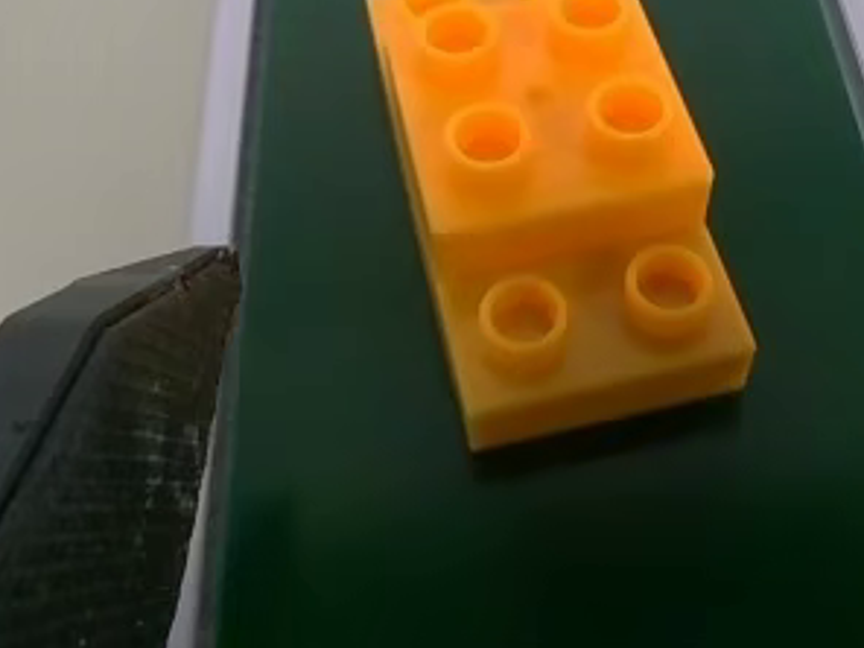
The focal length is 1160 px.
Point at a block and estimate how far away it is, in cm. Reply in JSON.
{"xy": [550, 191], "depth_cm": 11.3}
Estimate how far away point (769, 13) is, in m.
0.151
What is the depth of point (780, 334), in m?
0.125
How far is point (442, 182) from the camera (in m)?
0.114
